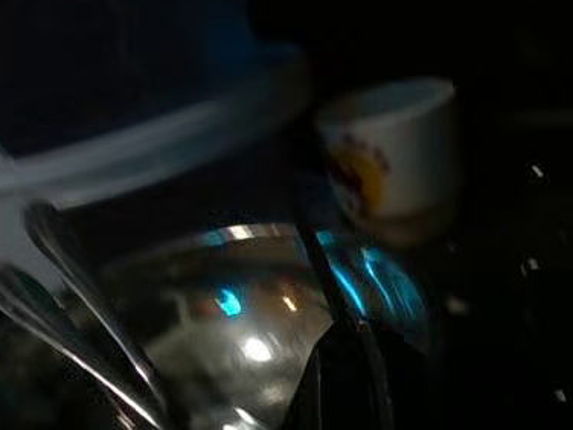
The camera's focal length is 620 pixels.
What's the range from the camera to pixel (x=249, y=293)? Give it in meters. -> 0.210 m
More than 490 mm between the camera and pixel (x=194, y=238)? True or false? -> false
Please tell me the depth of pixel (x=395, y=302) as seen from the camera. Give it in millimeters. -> 166 mm
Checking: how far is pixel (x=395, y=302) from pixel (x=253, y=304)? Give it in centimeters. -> 5.9 cm
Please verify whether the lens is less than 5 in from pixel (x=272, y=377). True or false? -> false
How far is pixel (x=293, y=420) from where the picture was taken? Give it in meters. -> 0.082 m
